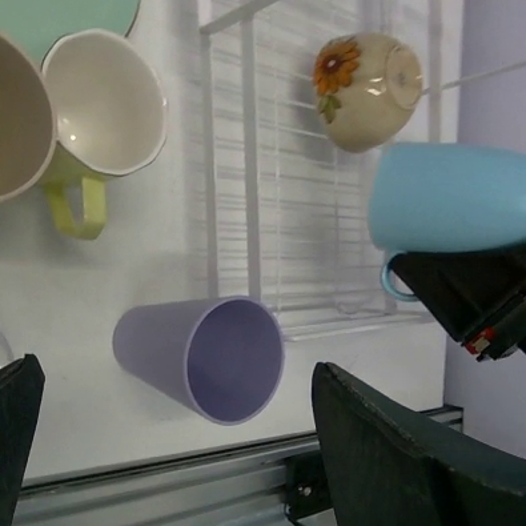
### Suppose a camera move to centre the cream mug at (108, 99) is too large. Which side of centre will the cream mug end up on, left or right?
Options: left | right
right

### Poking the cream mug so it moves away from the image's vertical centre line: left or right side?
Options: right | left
right

